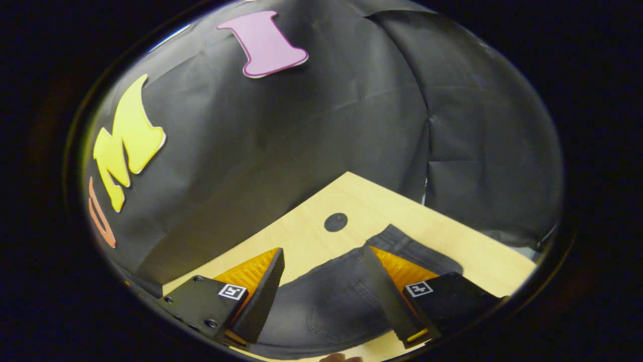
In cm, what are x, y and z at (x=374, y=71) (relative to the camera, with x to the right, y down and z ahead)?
(15.8, -39.0, 35.1)

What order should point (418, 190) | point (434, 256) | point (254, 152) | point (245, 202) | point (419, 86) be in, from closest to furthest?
point (434, 256) < point (254, 152) < point (245, 202) < point (419, 86) < point (418, 190)

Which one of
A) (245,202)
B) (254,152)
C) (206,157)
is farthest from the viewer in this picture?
(245,202)

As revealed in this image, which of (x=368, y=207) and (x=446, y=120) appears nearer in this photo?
(x=368, y=207)

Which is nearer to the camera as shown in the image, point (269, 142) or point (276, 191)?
point (269, 142)

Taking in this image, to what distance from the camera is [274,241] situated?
35.8 centimetres

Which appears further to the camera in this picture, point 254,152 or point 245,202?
point 245,202

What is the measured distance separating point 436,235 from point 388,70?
52.3 cm

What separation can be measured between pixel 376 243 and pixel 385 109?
1.390ft

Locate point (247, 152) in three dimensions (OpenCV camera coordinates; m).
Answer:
(-0.157, -0.077, 0.306)

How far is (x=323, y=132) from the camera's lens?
0.40 meters

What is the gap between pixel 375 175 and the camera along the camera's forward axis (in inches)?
19.58

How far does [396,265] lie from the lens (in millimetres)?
98

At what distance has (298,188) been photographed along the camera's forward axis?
0.43 m

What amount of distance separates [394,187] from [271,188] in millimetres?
397

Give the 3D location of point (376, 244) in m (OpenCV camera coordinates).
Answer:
(0.088, 0.110, 0.235)

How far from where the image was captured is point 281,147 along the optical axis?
0.35m

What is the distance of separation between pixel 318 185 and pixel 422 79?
0.57 meters

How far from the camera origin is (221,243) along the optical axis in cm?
35.9

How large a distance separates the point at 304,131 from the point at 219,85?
0.774ft

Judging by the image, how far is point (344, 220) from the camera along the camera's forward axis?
0.33 metres

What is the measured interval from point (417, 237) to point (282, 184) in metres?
0.33

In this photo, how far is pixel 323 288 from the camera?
0.670ft
